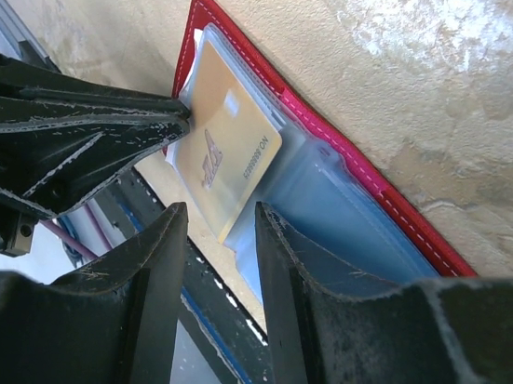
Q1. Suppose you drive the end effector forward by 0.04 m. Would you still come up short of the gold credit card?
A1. No

